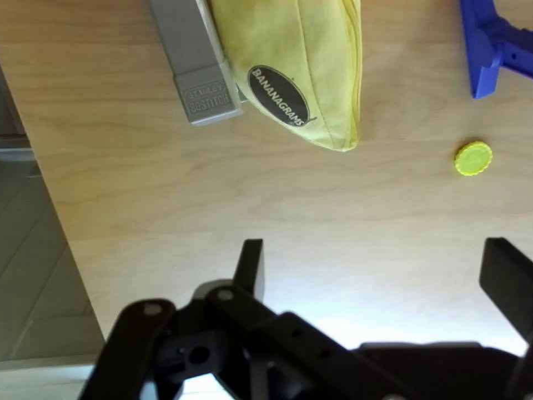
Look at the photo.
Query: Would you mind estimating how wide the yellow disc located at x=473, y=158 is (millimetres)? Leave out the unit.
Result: 34
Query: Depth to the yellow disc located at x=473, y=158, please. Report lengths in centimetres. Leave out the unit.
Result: 35.6
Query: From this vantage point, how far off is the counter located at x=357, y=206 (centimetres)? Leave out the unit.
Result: 37.4
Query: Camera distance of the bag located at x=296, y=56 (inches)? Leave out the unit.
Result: 9.6
